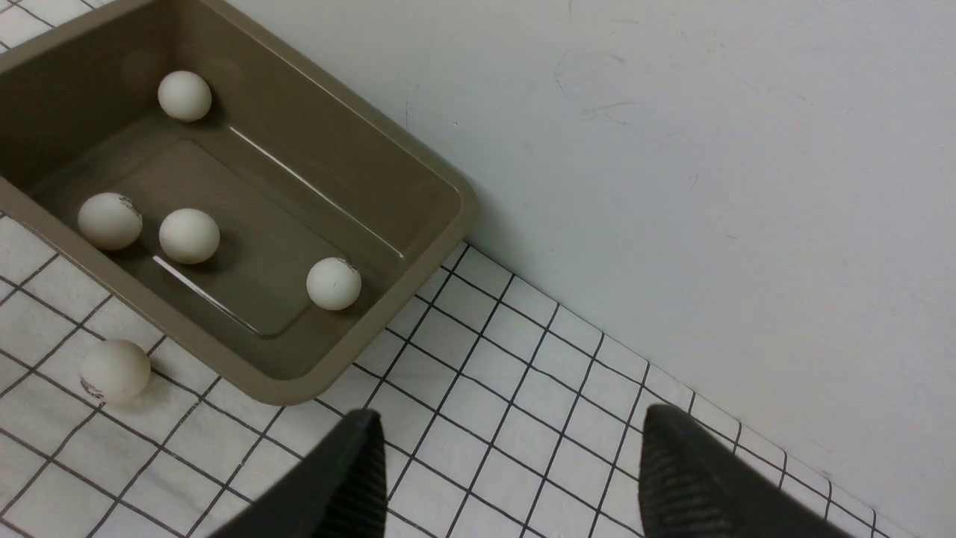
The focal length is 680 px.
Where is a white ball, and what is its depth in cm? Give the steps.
Position in the image: (333, 281)
Endpoints: (312, 267), (354, 301)
Size in the image = sqrt((354 - 312)^2 + (301 - 267)^2) = 54 px
Actual size: about 3.9 cm
Depth = focal length * actual size / size in the image = 680 * 3.9 / 54 = 49.1 cm
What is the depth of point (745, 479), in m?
0.088
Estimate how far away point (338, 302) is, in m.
0.499
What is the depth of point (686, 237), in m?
0.487
